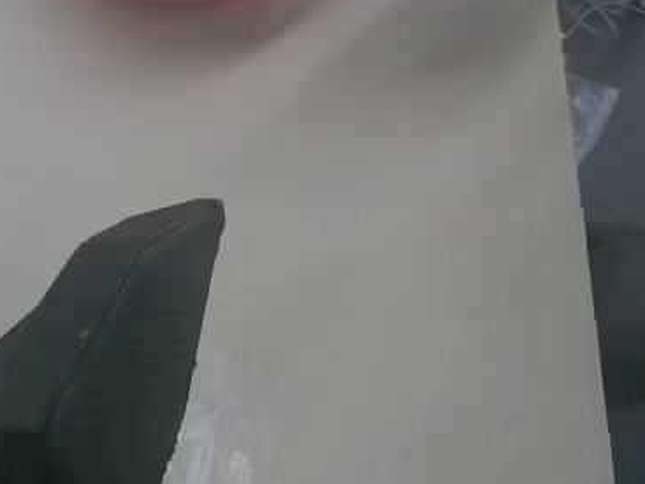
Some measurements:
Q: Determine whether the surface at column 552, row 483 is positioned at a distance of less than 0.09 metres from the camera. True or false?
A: False
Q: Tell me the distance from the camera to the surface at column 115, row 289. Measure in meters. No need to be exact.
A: About 0.07 metres
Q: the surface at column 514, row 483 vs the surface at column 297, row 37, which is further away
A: The surface at column 297, row 37
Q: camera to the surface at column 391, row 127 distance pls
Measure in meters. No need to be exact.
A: About 0.32 metres
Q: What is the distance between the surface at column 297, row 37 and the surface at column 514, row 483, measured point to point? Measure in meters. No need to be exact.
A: About 0.23 metres
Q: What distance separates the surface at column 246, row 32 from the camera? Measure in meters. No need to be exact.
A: About 0.35 metres
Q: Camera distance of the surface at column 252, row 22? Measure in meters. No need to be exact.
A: About 0.36 metres
